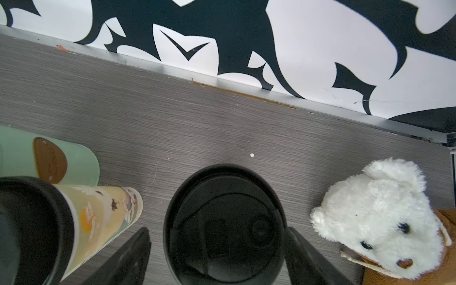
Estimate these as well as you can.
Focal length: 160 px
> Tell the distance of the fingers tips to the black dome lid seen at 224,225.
6 mm
